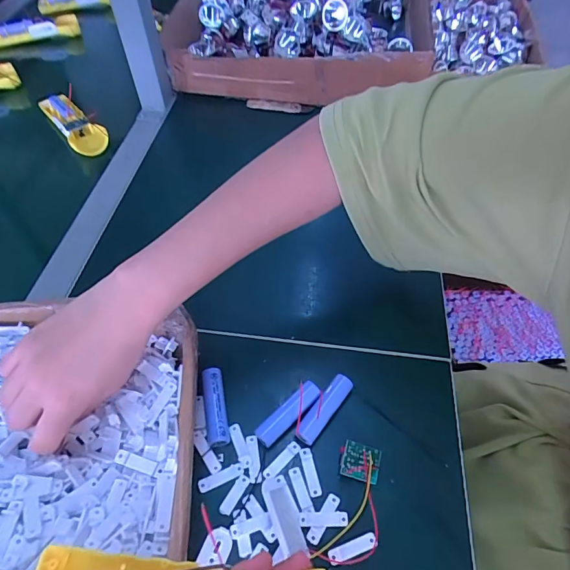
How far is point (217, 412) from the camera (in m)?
0.35
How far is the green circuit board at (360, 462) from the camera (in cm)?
33.1
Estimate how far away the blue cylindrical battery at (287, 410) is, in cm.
35.6
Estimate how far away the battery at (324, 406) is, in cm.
36.0
